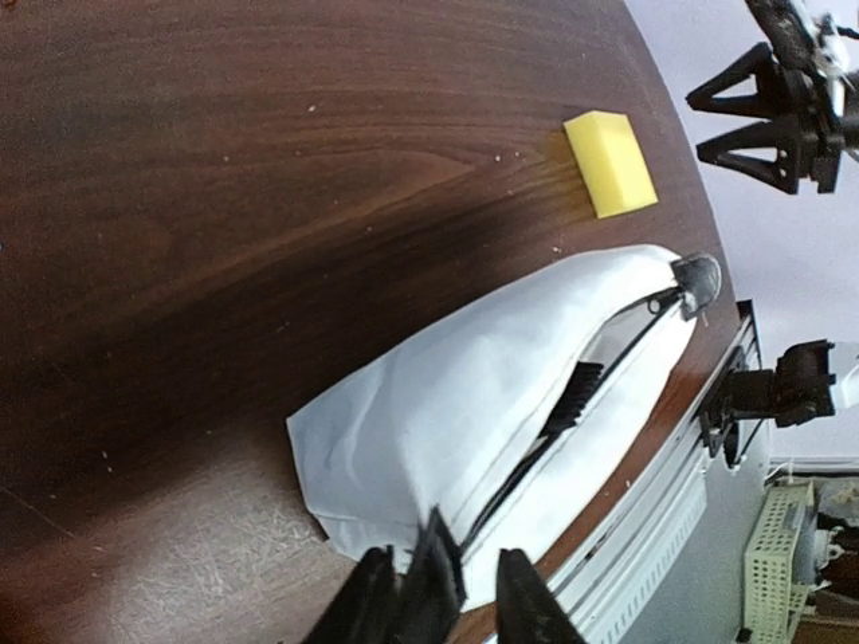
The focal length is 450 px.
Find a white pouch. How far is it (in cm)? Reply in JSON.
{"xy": [431, 425], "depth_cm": 12.1}
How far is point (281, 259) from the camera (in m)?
0.190
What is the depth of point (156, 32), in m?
0.155
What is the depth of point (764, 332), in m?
0.621
